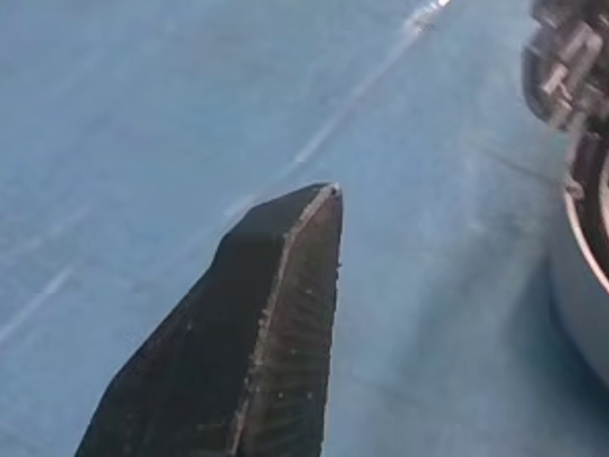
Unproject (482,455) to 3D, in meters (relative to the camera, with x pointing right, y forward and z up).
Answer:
(0.033, 0.150, -0.042)

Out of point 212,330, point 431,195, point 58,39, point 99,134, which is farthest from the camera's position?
point 58,39

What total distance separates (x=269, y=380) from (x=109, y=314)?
112 millimetres

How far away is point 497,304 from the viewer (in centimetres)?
17.0

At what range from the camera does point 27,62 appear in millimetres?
233

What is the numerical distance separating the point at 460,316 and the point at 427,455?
0.03 metres

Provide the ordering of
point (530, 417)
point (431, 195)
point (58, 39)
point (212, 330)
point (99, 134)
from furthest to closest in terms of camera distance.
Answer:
1. point (58, 39)
2. point (99, 134)
3. point (431, 195)
4. point (530, 417)
5. point (212, 330)

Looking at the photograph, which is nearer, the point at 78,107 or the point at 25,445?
the point at 25,445

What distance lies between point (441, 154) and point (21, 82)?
0.12 meters

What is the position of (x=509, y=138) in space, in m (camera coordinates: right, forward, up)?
(0.053, 0.201, 0.023)

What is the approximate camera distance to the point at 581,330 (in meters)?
0.15

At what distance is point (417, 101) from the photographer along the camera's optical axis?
212 millimetres

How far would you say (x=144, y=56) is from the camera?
0.23 meters

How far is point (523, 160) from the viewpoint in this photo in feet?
0.64

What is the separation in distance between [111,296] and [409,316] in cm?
6.3

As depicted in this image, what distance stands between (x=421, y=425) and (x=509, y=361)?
0.074ft

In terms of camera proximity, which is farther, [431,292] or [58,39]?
[58,39]

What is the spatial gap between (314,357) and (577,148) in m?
0.09

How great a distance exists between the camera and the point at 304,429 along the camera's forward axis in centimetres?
8.3

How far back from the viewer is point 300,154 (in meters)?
0.20

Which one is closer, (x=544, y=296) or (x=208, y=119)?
(x=544, y=296)

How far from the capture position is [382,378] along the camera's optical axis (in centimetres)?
16.2

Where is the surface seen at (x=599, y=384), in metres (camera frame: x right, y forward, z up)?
(0.059, 0.158, -0.032)
